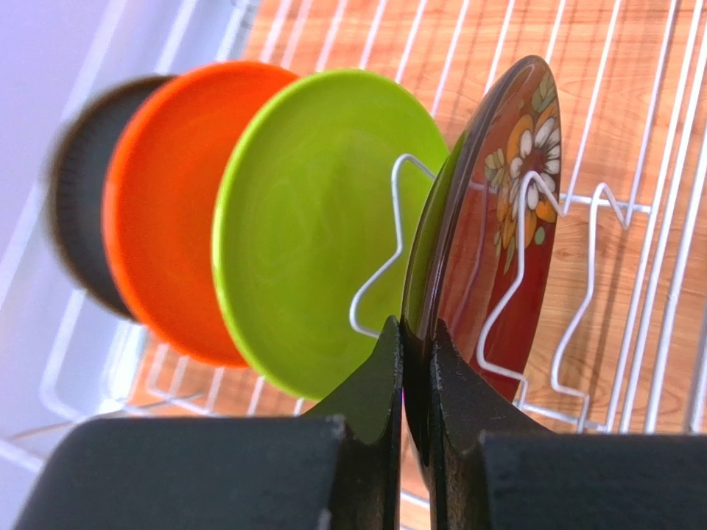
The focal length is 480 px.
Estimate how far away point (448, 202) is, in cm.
12.7
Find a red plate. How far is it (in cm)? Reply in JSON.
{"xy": [503, 210], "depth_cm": 16.6}
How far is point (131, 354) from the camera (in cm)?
38.4
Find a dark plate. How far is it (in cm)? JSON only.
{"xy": [83, 210], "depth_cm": 23.4}
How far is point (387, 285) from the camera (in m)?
0.230
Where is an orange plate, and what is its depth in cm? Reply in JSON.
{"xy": [166, 210], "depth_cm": 20.5}
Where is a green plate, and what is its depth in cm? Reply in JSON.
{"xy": [314, 220], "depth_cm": 20.0}
